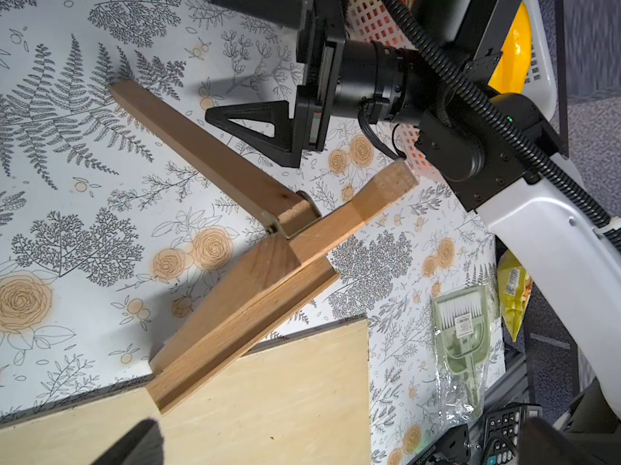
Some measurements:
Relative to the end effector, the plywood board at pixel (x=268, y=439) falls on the left.
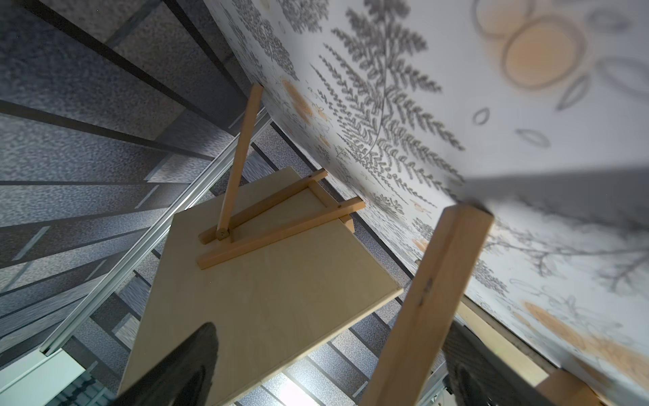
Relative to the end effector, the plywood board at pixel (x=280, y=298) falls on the left.
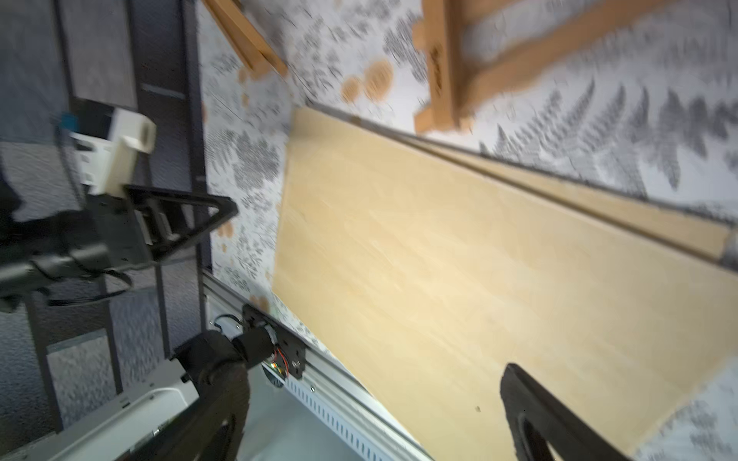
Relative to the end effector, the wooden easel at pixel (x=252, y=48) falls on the left.
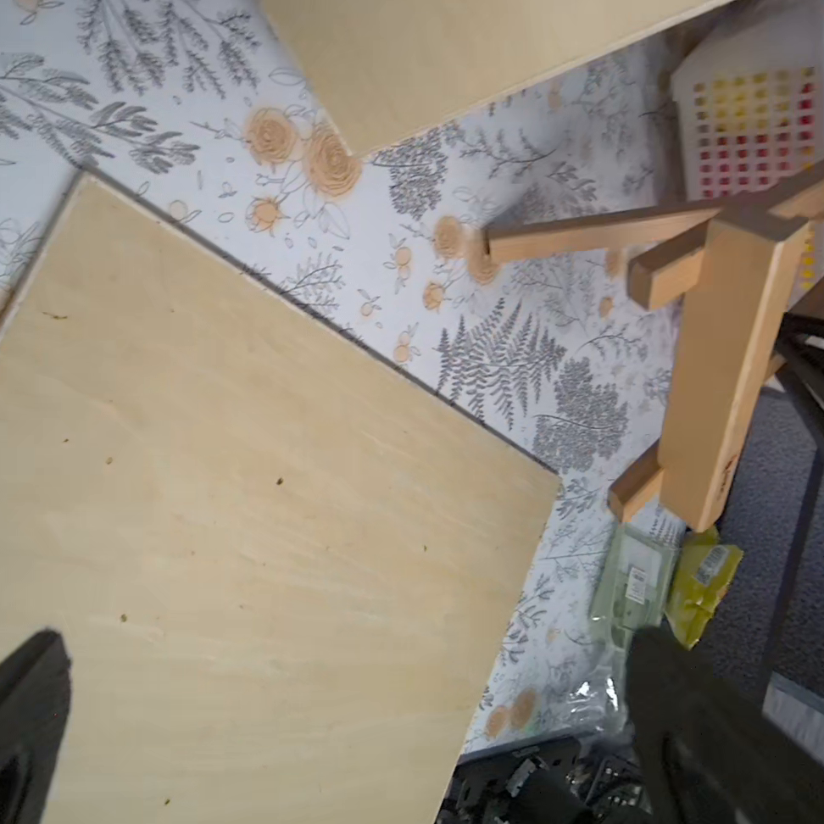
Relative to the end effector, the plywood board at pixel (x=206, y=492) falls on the left.
